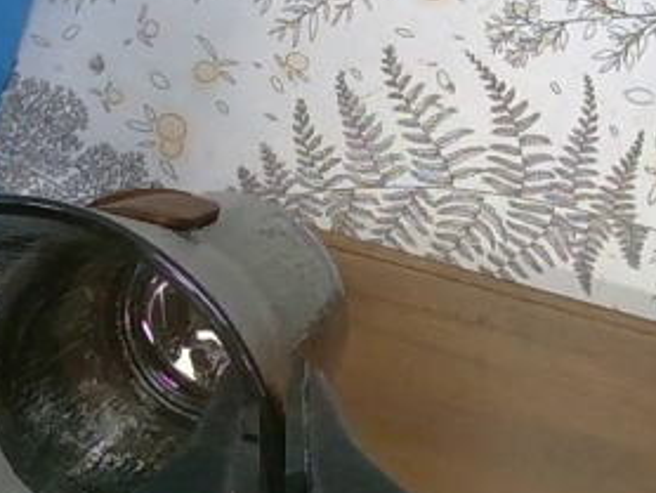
### Is the spot at pixel 425,258 less than 50 centimetres out from the lens? (Y/N)
Y.

### Depth reading at the spot at pixel 298,97 (cm)? Number only.
34.2

### Work out how far the spot at pixel 62,137 is from the camera's viewpoint. Measure in cm. Number only.
34.6

### Work out how far the spot at pixel 475,215 is from the camera's viewpoint. Measure in cm. Number only.
34.0

### Distance of the spot at pixel 241,491 relative to the spot at pixel 36,350 (cm)? Number only.
10.5

### distance from camera to the spot at pixel 241,491 (cm)? Number only.
9.5

